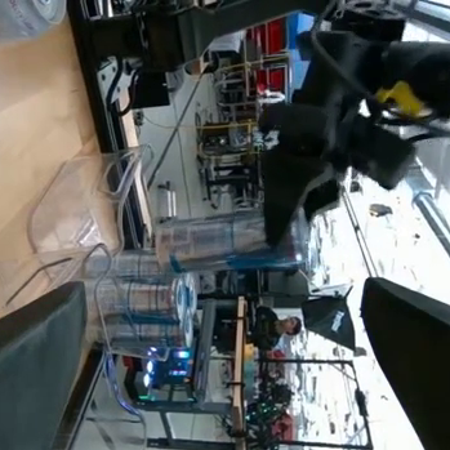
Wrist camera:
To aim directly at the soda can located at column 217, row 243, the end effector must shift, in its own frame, down.
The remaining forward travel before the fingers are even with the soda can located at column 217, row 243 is 27 centimetres.
